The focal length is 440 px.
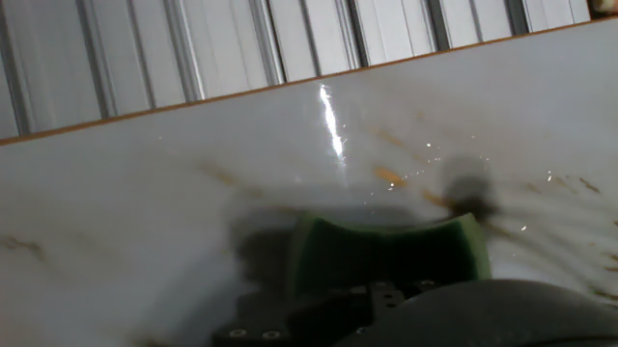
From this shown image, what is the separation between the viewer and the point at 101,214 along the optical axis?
0.23 meters

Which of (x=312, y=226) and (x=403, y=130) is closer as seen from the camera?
(x=312, y=226)

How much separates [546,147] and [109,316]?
0.821ft

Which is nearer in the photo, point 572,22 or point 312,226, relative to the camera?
point 312,226

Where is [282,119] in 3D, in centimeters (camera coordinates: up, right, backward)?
(3.0, -1.8, -23.4)

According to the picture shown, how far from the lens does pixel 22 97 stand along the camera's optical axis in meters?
0.23

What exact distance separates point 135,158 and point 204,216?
47mm

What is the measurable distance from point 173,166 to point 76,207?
0.06 meters

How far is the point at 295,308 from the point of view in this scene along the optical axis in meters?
0.12

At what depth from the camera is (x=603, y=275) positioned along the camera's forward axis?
23.9cm

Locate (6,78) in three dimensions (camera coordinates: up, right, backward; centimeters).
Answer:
(5.1, -16.3, -23.1)

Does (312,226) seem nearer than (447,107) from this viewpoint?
Yes

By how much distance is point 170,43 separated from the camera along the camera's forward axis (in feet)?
0.77

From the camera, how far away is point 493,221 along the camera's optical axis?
238 millimetres

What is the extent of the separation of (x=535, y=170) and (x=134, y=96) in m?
0.22

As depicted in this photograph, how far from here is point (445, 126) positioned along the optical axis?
237 millimetres

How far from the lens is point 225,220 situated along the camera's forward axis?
9.19 inches

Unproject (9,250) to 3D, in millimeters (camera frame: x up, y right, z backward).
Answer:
(-39, -161, -229)

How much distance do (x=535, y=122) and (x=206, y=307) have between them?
0.667 feet

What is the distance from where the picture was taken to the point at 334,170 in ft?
0.77

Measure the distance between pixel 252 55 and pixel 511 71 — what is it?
140 millimetres
